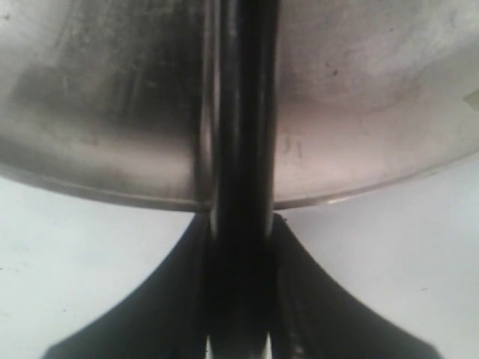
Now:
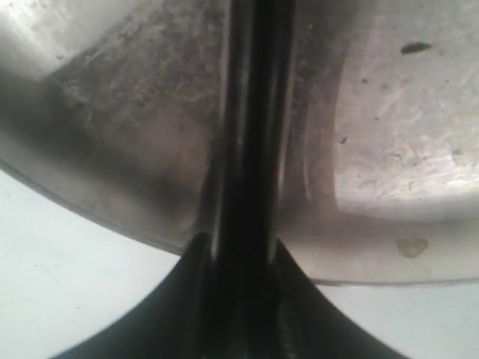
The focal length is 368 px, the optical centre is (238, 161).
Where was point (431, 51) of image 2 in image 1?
out of view
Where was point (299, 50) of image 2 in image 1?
out of view
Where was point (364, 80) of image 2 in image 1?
out of view
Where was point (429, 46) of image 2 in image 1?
out of view
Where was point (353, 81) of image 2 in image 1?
out of view
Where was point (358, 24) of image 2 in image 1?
out of view
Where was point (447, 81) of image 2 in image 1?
out of view
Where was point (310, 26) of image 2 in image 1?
out of view
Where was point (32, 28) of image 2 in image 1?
out of view
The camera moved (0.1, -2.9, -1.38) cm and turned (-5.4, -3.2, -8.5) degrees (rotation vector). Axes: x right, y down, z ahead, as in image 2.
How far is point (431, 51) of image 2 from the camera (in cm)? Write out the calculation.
Same point in image 1: out of view, so can't triangulate
Depth by eye ≈ 10.6 cm
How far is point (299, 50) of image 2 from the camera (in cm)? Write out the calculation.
Same point in image 1: out of view, so can't triangulate
Depth by eye ≈ 10.6 cm
